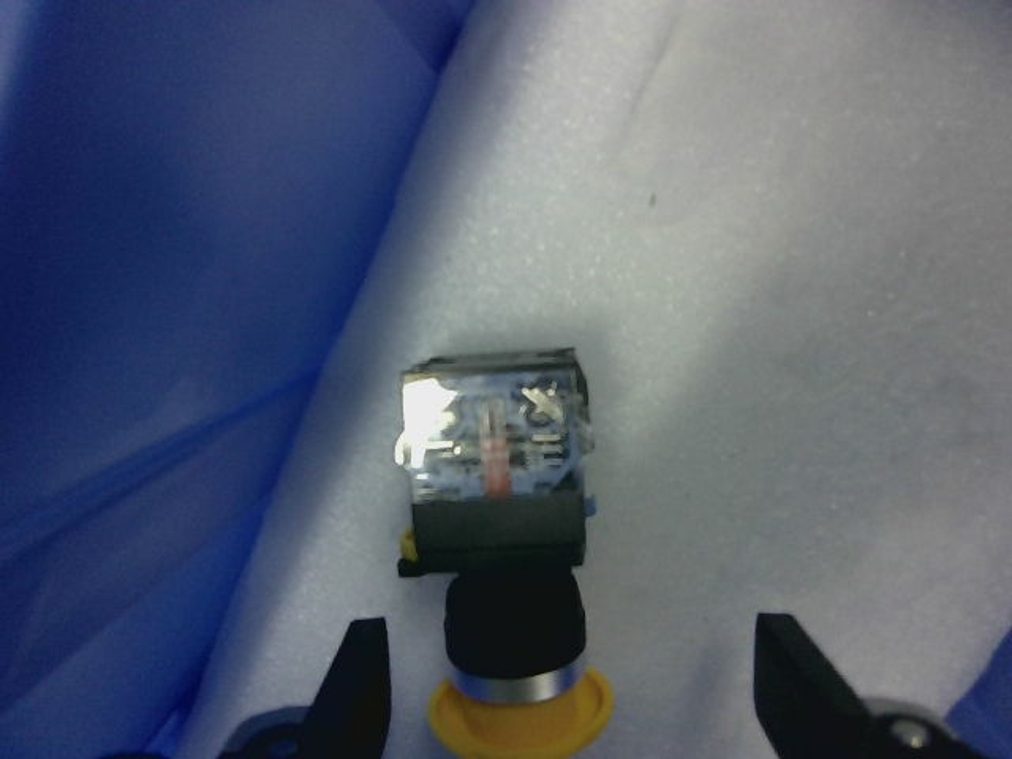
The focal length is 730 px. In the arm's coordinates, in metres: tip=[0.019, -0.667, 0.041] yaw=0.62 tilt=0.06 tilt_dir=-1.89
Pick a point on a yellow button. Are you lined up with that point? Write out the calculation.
Yellow button: at (525, 725)
Spot straight below the gripper: (567, 645)
Gap right in the image ~ -0.008 m
Gap up in the image ~ -0.008 m
Image right, in the arm's axes = (cos(yaw), sin(yaw)) = (cos(0.62), sin(0.62)) = (0.814, 0.581)
Image up, in the arm's axes = (-sin(yaw), cos(yaw)) = (-0.581, 0.814)
Move = gap right * image right + gap up * image up = -0.008 * (0.814, 0.581) + (-0.008) * (-0.581, 0.814) = (-0.002, -0.011) m
New position = tip + move = (0.019, -0.667) + (-0.002, -0.011) = (0.017, -0.678) m
Length of the move = sqrt((-0.002)**2 + (-0.011)**2) = 0.011 m
Lined up (within 0.02 m)? 0.011 < 0.02, so yes
